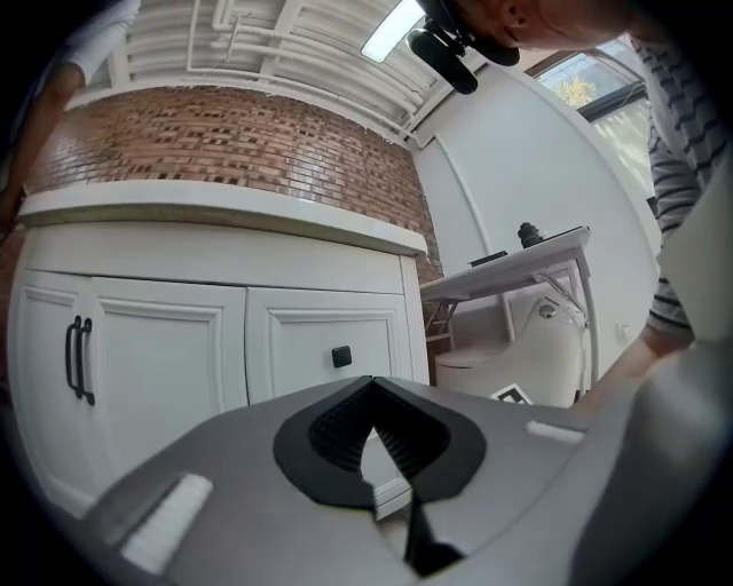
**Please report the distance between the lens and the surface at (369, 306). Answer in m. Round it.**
approximately 0.32m

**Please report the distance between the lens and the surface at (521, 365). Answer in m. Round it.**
approximately 0.43m

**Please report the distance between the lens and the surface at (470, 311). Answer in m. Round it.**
approximately 1.03m

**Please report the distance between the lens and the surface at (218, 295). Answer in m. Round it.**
approximately 0.19m

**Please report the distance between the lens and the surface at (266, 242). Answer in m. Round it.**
approximately 0.25m

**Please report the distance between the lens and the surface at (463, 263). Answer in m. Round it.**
approximately 1.17m

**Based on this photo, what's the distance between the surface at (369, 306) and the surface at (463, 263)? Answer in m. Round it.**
approximately 1.12m

